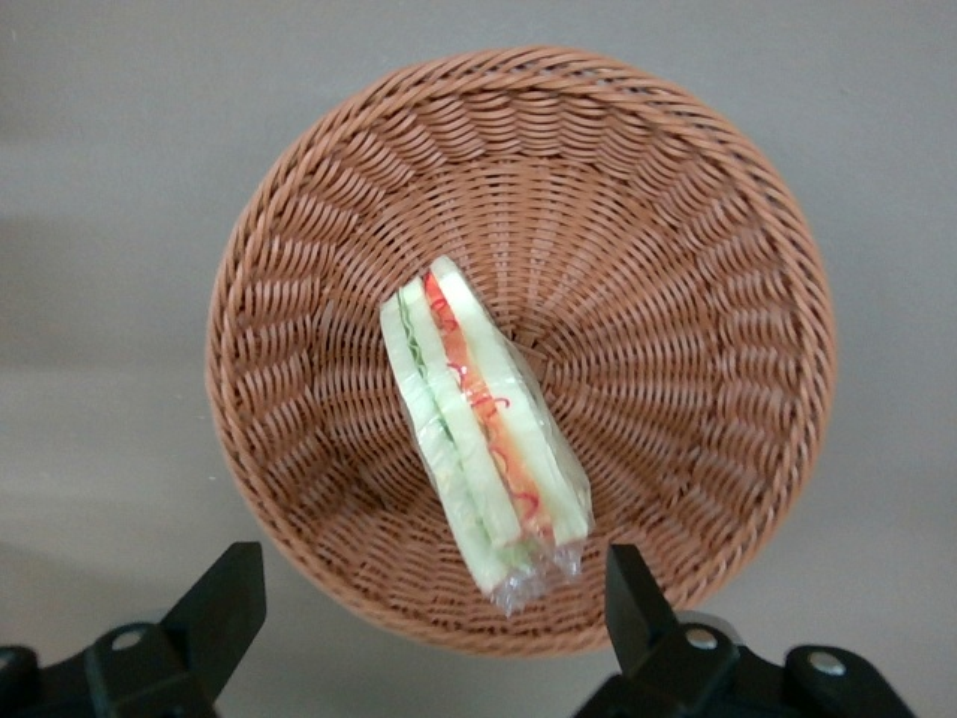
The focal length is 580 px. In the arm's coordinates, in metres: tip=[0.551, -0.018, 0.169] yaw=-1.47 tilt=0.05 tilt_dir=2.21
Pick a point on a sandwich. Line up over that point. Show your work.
Sandwich: pixel (482, 433)
Spot straight below the gripper: (459, 464)
Gap right in the picture ≈ 0.009 m
Gap up in the picture ≈ 0.010 m
Picture right, in the arm's axes = (cos(yaw), sin(yaw)) = (cos(-1.47), sin(-1.47)) = (0.101, -0.995)
Picture up, in the arm's axes = (-sin(yaw), cos(yaw)) = (0.995, 0.101)
Move = gap right * picture right + gap up * picture up = 0.009 * (0.101, -0.995) + 0.010 * (0.995, 0.101) = (0.011, -0.008) m
Goal = tip + move = (0.551, -0.018) + (0.011, -0.008) = (0.562, -0.026) m
Length of the move = sqrt(0.011^2 + (-0.008)^2) = 0.014 m
Already lined up (within 0.02 m)? 0.014 < 0.02, so yes
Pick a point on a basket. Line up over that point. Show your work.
Basket: pixel (675, 269)
Spot straight below the gripper: (459, 464)
Gap right in the picture ≈ 0.105 m
Gap up in the picture ≈ 0.073 m
Picture right, in the arm's axes = (cos(yaw), sin(yaw)) = (cos(-1.47), sin(-1.47)) = (0.101, -0.995)
Picture up, in the arm's axes = (-sin(yaw), cos(yaw)) = (0.995, 0.101)
Move = gap right * picture right + gap up * picture up = 0.105 * (0.101, -0.995) + 0.073 * (0.995, 0.101) = (0.083, -0.097) m
Goal = tip + move = (0.551, -0.018) + (0.083, -0.097) = (0.634, -0.115) m
Length of the move = sqrt(0.083^2 + (-0.097)^2) = 0.128 m
Already lined up (within 0.02 m)? 0.128 >= 0.02, so no
